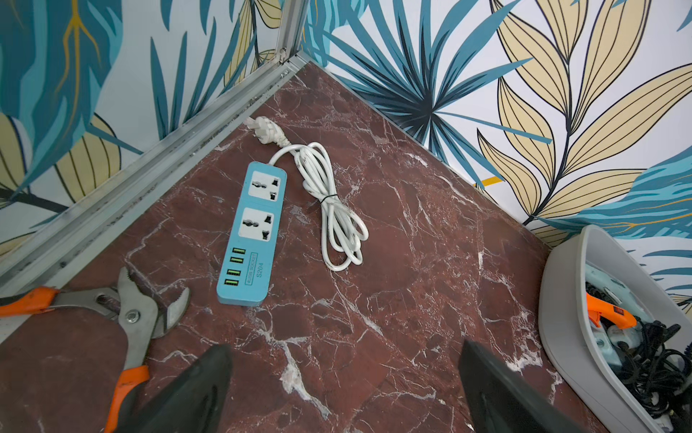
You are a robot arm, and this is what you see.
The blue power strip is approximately 4.8 cm in width.
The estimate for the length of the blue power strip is 16.0 cm.
